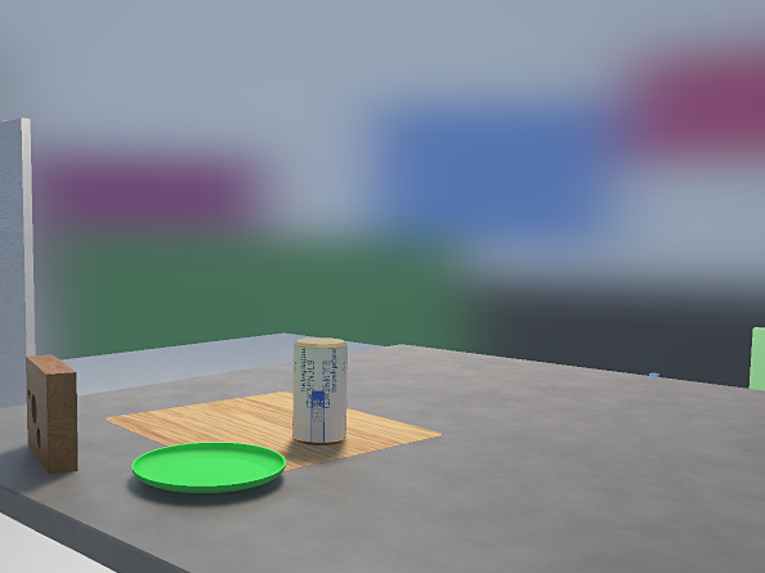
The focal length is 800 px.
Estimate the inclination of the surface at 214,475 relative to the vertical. 90 deg
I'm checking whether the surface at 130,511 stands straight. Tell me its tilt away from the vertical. 90 deg
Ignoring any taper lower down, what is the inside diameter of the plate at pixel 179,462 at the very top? 152mm
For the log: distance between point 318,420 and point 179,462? 175mm
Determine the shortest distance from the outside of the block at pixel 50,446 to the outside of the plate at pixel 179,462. 64mm
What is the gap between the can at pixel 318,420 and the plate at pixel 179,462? 83mm
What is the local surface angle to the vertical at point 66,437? 0 deg
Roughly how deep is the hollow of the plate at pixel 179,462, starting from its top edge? 13mm
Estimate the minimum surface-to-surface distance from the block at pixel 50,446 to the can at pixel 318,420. 257mm
